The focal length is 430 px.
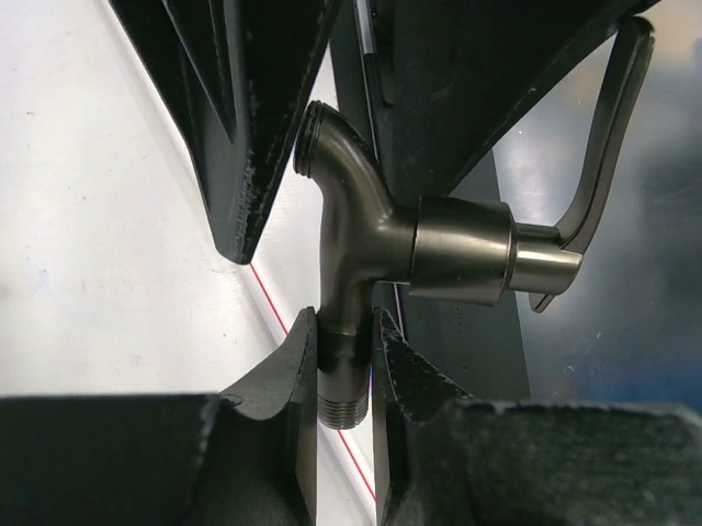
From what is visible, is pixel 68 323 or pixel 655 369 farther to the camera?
pixel 655 369

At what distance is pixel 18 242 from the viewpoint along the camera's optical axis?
39.5cm

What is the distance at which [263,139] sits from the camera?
0.083 meters

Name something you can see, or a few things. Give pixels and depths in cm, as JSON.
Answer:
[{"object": "dark grey faucet", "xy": [368, 236], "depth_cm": 11.6}]

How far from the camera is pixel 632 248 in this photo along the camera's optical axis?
50.3 cm

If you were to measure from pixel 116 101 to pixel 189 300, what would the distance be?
21.0 cm

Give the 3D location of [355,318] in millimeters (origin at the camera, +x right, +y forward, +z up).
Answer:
(1, 128, -14)

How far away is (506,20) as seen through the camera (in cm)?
10.2

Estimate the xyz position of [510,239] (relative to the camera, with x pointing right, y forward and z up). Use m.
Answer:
(0.041, 0.114, 0.008)

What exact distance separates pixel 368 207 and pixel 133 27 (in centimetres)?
6.7

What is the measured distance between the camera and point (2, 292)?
389 millimetres

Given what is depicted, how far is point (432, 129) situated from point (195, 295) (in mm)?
344

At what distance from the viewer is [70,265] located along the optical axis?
0.401 m

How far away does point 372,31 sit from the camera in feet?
1.558

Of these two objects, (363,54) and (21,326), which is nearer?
(21,326)

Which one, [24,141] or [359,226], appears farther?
[24,141]

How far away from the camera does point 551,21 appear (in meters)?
0.096

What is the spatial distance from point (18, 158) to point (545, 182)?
545 mm
